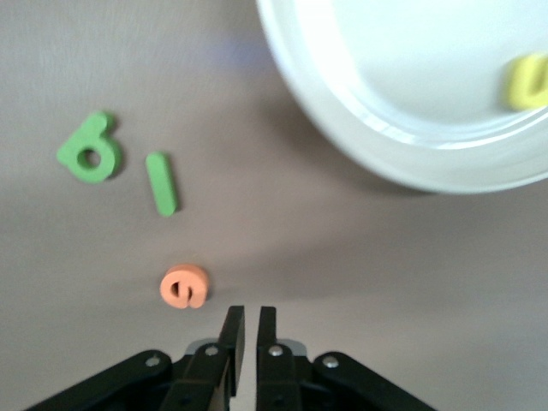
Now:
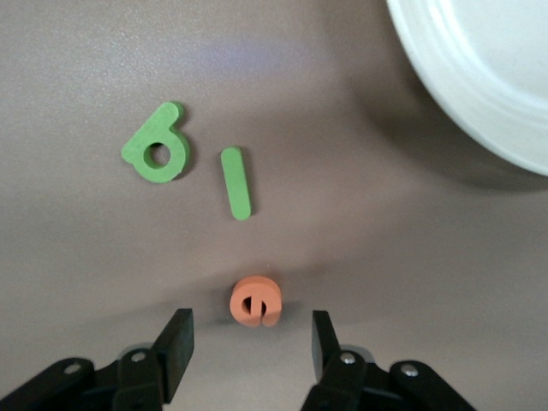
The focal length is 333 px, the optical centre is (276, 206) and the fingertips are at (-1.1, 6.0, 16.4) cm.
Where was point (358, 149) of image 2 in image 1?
[267, 154]
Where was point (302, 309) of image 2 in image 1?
[225, 293]
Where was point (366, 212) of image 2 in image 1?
[278, 211]
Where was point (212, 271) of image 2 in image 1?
[145, 260]
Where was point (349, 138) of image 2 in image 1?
[258, 144]
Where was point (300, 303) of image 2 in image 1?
[223, 287]
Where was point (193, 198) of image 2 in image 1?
[125, 196]
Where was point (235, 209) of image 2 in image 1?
[160, 206]
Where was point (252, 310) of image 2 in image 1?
[180, 294]
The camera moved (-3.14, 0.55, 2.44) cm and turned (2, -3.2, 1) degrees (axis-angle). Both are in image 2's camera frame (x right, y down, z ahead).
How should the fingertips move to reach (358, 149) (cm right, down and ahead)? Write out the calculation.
Match in image 1: (267, 154)
Lens distortion: small
Corrected for the turn = (267, 154) rotated by (-2, 3.2, -1) degrees = (285, 166)
Shift in x = 285 - 358 = -73 px
Pixels from centre = 285 - 276 = 9 px
Depth = (focal length · move right - pixels from centre · move ahead) / shift = (333 · (-3.14) - 9 · 2.44) / (-73) = (-1045.62 - 21.96) / (-73) = -1067.58 / (-73) = 14.6 cm
Right of the camera = (x - centre x) · depth / focal length = (358 - 276) · 14.6 / 333 = 3.6 cm
Down from the camera = (y - centre y) · depth / focal length = (149 - 206) · 14.6 / 333 = -2.5 cm
From the fingertips = (right, down, depth) - fingertips = (3.6, -2.5, 14.6) - (-1.1, 6.0, 16.4) = (4.7, -8.5, -1.8) cm
If I closed now, would that point be between the fingertips? no
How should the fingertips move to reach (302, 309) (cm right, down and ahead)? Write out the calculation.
Match in image 1: (225, 293)
Lens distortion: small
Corrected for the turn = (225, 293) rotated by (-2, 3.2, -1) degrees = (245, 306)
Shift in x = 245 - 302 = -57 px
Pixels from centre = 245 - 276 = -31 px
Depth = (focal length · move right - pixels from centre · move ahead) / shift = (333 · (-3.14) - (-31) · 2.44) / (-57) = (-1045.62 - (-75.64)) / (-57) = -969.98 / (-57) = 17.0 cm
Right of the camera = (x - centre x) · depth / focal length = (302 - 276) · 17.0 / 333 = 1.3 cm
Down from the camera = (y - centre y) · depth / focal length = (309 - 206) · 17.0 / 333 = 5.3 cm
From the fingertips = (right, down, depth) - fingertips = (1.3, 5.3, 17.0) - (-1.1, 6.0, 16.4) = (2.4, -0.7, 0.6) cm
If I closed now, would that point be between the fingertips? maybe
